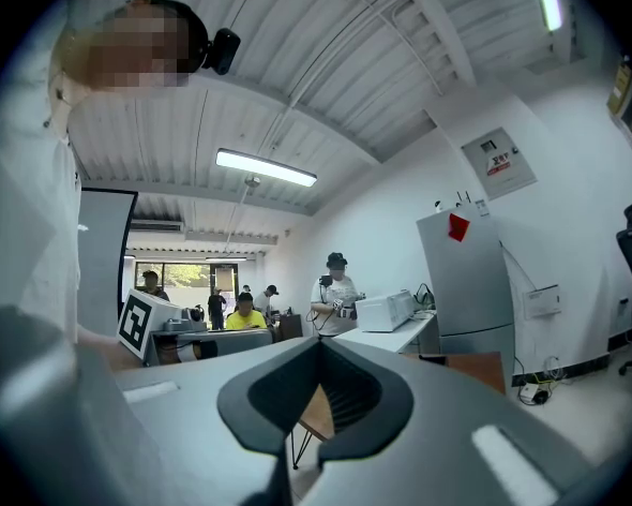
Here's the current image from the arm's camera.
Operator: In this image, is point (243, 304) over 3 m away from the camera?
Robot: No.
Operator: Is point (436, 340) nearer to the camera than point (309, 145), or the other way round? Tell me briefly.
Robot: Going with point (436, 340).
Operator: Depth of point (288, 264) from the viewer? In meters, please. Tell me briefly.
Robot: Approximately 4.04 m.
Operator: Note to self: check how much farther point (289, 301) is from the camera than point (344, 241). In meters, please. Tell me briefly.
Robot: Around 1.33 m, I think.
Operator: Give me the range from the camera to point (438, 134). In meters, please. Tell me briefly.
Robot: Maybe 1.37 m.
Operator: Point (344, 241) to point (438, 134), how far? In meters, please. Tell me briefly.
Robot: Straight line: 1.99 m.
